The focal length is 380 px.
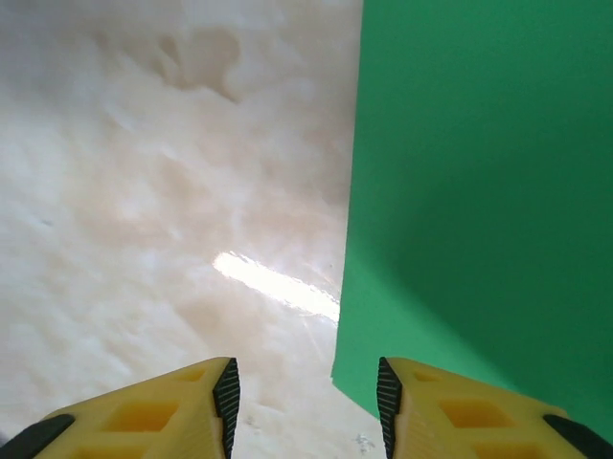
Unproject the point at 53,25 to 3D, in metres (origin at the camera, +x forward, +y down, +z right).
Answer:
(0.176, -0.098, -0.120)

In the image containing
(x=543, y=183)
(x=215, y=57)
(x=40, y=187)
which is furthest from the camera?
(x=40, y=187)

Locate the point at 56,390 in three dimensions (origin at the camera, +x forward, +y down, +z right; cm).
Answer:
(23.5, 9.9, -15.8)

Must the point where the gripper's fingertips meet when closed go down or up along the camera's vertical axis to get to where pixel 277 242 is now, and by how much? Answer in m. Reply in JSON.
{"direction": "up", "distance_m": 0.032}

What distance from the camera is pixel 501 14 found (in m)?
0.12

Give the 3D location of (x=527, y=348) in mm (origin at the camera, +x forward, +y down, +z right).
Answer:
(132, 41, 78)

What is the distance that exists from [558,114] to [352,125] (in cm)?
6.6

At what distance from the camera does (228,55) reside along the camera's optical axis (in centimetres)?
14.9

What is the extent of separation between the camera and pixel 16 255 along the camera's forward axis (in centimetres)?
22.1

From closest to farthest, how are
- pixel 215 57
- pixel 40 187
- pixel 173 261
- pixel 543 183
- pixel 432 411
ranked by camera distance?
1. pixel 432 411
2. pixel 543 183
3. pixel 215 57
4. pixel 173 261
5. pixel 40 187

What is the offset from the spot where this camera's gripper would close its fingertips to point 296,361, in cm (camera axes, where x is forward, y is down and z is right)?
(7.6, 2.2, -0.5)

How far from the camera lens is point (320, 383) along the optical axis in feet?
0.55

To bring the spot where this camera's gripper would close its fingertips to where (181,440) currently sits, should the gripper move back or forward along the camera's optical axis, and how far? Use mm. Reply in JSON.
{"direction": "back", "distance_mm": 35}

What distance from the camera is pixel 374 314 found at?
0.494 ft

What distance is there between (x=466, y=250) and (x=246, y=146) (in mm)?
94

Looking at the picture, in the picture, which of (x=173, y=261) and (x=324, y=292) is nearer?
(x=324, y=292)

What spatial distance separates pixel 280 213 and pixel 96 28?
4.71 inches

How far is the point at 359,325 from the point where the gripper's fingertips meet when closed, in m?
0.06

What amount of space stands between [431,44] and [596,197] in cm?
7.1

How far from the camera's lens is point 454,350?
14.2 cm

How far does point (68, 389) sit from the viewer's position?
23.1cm

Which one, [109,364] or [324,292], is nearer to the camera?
[324,292]

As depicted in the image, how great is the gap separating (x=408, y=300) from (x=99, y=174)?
0.16 meters

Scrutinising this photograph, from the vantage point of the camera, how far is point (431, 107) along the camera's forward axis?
0.13 meters

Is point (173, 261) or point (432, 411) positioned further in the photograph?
point (173, 261)

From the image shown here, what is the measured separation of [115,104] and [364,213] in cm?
12.6

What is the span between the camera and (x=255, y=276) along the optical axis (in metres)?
0.17
